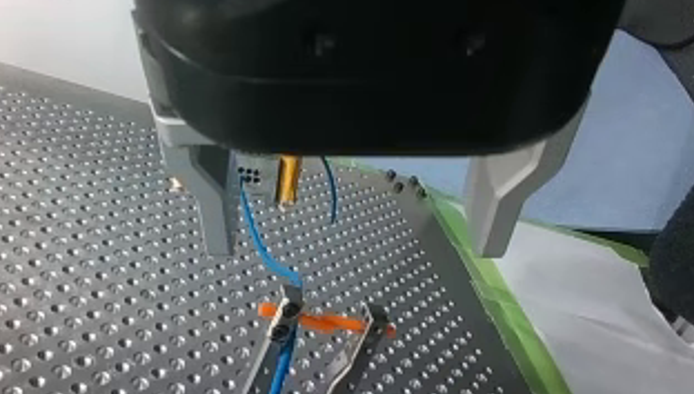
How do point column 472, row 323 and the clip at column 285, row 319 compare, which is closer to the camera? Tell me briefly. The clip at column 285, row 319 is closest.
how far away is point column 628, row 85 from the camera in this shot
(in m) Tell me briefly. About 1.142 m.
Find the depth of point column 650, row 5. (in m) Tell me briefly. Point column 650, row 5 sits about 1.227 m away.
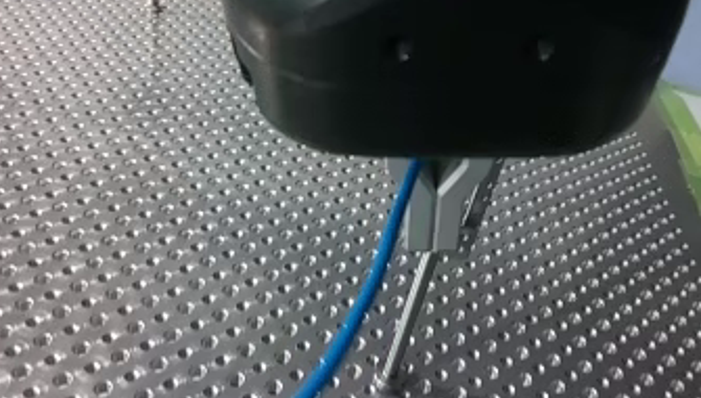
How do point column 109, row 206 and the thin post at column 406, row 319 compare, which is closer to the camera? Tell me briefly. The thin post at column 406, row 319 is closest.
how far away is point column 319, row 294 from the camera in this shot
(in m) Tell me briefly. About 0.395 m.
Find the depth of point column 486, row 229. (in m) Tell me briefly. Point column 486, row 229 sits about 0.474 m away.
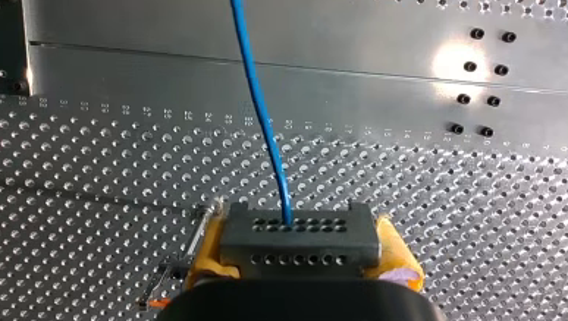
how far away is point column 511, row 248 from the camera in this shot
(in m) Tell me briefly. About 0.477 m.
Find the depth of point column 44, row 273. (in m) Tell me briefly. Point column 44, row 273 sits about 0.490 m away.
